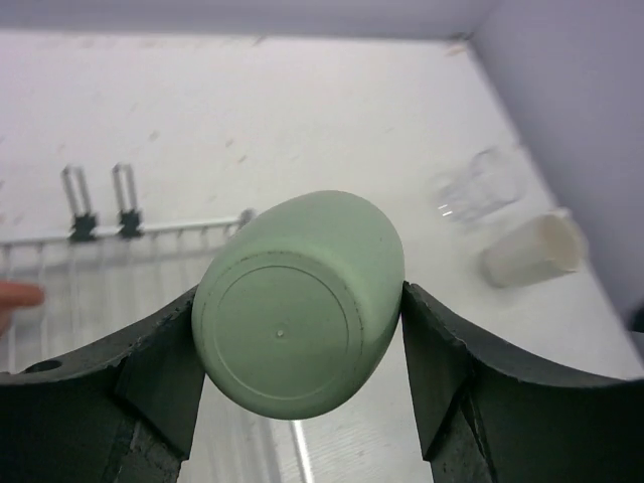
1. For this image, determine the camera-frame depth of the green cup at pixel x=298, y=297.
0.105 m
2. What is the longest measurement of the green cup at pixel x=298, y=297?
0.086 m
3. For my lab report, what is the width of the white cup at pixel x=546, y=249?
0.075 m
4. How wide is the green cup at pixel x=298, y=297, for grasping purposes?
0.055 m
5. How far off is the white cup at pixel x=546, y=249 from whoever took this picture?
0.476 m
